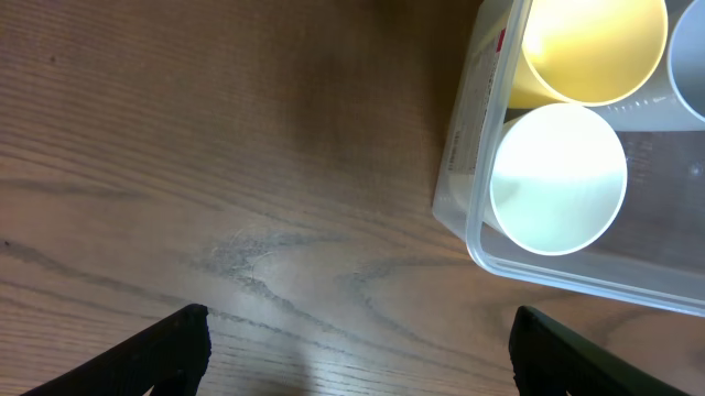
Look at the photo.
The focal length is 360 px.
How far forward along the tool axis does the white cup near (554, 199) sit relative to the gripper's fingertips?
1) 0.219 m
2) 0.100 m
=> 2
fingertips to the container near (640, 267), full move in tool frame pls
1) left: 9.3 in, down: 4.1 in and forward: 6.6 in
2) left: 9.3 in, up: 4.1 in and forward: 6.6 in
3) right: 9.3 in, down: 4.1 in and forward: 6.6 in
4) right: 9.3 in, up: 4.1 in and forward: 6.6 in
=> 3
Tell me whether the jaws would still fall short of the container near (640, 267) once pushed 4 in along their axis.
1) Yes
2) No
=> 1
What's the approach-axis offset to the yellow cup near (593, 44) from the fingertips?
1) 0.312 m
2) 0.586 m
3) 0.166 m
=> 3
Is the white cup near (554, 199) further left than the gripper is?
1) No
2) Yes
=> 1
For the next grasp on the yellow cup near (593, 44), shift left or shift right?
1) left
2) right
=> 2
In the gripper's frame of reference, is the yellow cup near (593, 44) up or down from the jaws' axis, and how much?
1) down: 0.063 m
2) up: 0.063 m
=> 2
